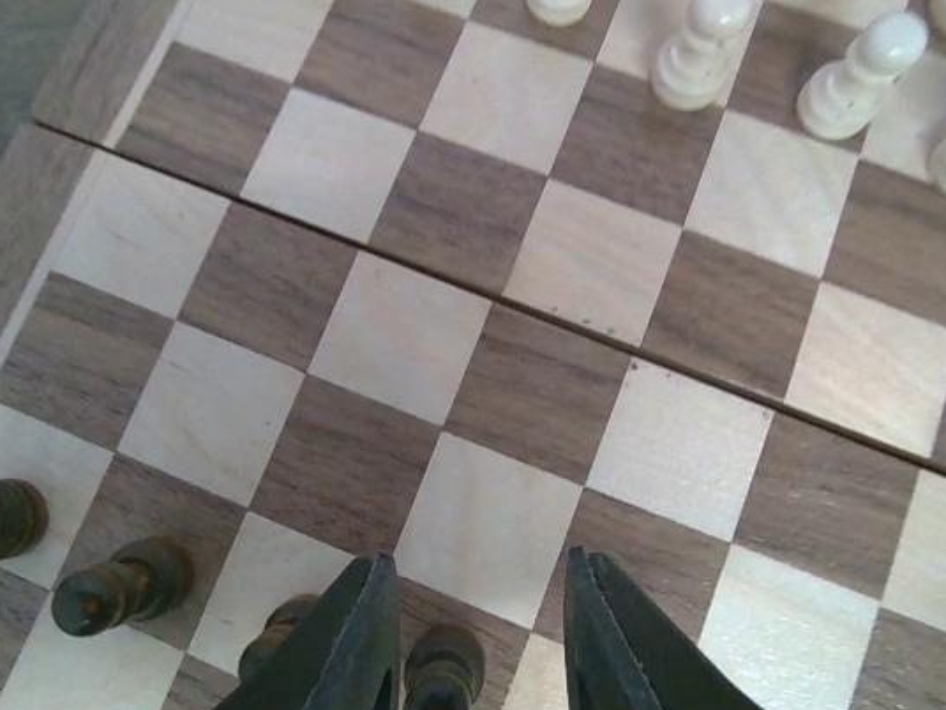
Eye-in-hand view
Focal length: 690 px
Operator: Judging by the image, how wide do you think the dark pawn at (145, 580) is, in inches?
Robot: 0.4in.
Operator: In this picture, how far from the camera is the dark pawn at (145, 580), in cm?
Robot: 12.5cm.
